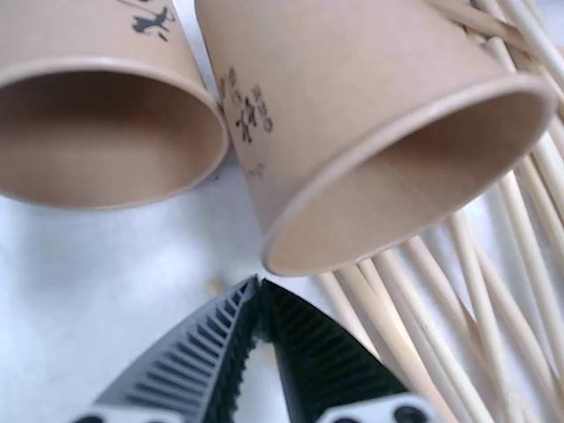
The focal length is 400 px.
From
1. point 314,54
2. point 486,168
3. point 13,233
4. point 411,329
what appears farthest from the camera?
point 13,233

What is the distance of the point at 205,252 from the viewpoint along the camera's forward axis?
0.474 feet

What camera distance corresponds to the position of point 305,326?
0.338 feet

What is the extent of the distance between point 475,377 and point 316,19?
0.11m

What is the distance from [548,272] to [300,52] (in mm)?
107

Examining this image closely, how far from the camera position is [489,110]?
0.10m

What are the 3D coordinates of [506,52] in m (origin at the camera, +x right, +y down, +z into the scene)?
(0.077, -0.054, 0.137)

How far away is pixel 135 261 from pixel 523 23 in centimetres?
15.8

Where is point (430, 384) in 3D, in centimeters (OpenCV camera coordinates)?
(4.5, 5.2, 12.1)

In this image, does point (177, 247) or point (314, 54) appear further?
point (177, 247)

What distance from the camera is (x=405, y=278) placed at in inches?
5.19

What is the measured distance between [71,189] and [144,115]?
0.04m

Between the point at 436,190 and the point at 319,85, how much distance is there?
6.1 cm

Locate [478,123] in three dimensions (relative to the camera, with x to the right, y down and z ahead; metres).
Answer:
(0.050, -0.023, 0.103)

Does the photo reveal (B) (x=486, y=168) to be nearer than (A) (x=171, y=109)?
Yes

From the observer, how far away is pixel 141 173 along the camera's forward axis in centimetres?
14.8

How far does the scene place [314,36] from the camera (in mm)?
82

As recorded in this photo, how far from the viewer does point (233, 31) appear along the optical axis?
9.8cm

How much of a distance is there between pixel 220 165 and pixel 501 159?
0.09 metres

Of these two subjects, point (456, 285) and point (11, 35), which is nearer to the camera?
point (11, 35)

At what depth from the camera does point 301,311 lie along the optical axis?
0.362 ft

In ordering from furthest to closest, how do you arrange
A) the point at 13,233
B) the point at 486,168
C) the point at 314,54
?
1. the point at 13,233
2. the point at 486,168
3. the point at 314,54

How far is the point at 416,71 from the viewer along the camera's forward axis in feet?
0.23
